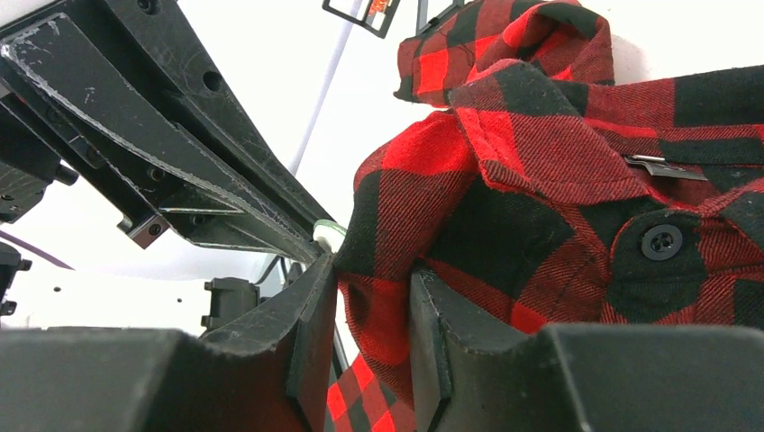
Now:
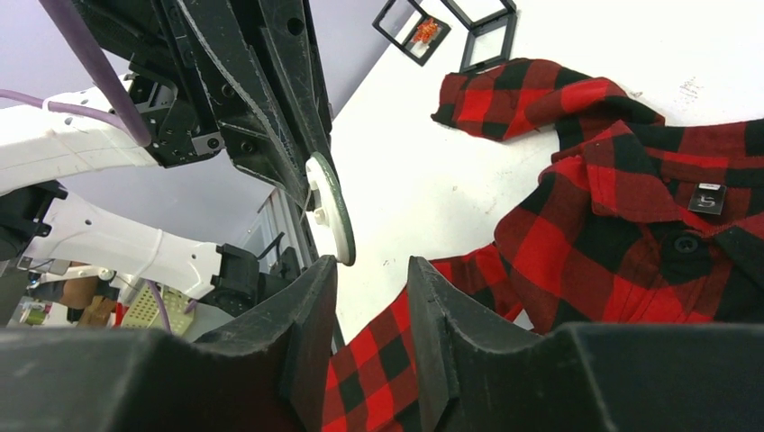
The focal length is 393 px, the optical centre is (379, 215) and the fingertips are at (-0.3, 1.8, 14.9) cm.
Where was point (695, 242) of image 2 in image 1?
[677, 235]
